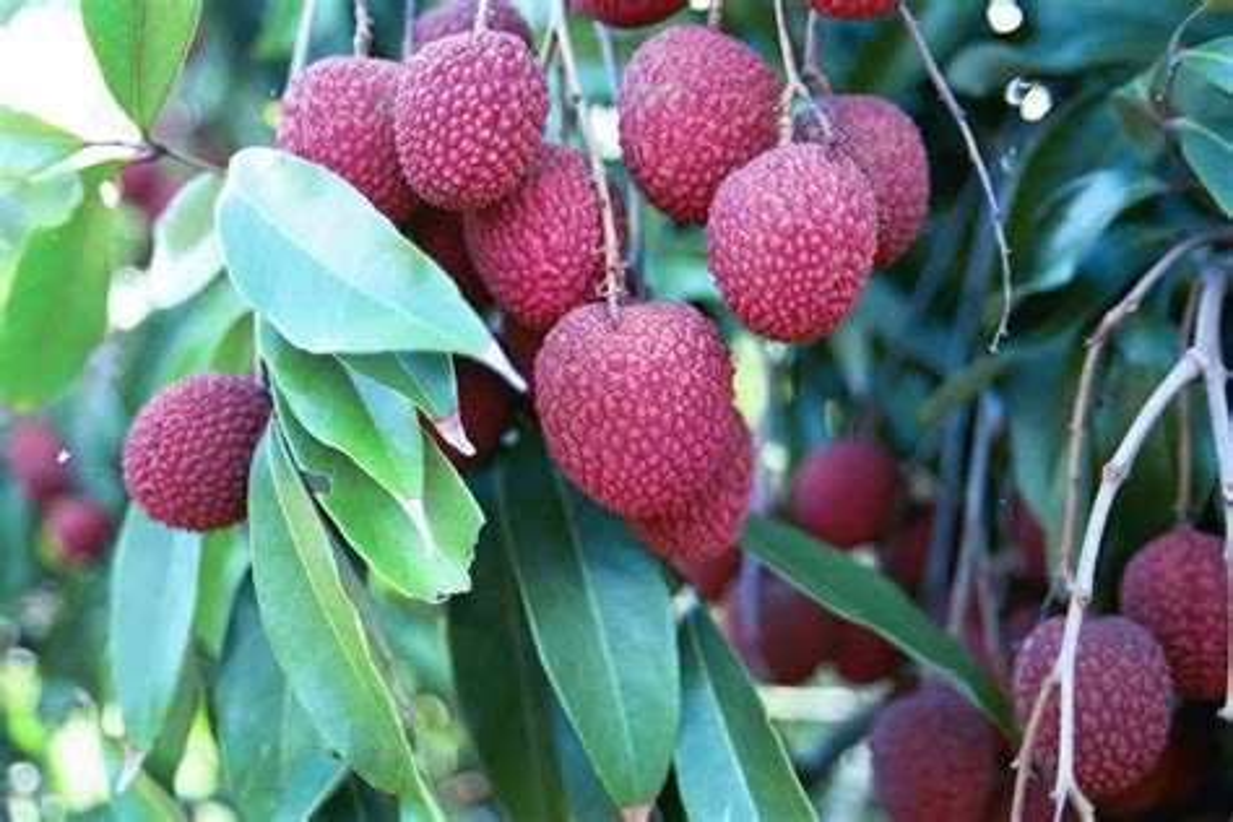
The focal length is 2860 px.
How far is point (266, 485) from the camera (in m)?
0.511
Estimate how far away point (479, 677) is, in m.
0.589
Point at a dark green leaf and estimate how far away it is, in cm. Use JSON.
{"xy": [594, 623], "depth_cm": 55.5}
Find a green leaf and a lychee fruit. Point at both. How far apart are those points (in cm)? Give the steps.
Green leaf: at (323, 630), depth ≈ 49.9 cm
Lychee fruit: at (636, 404), depth ≈ 49.3 cm
Offset across the image ≈ 6.7 cm
Depth offset = 49.9 − 49.3 = 0.6 cm
Total distance = √(offset across the image² + depth offset²) = √(6.7² + 0.6²) = 6.7 cm
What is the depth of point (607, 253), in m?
0.507
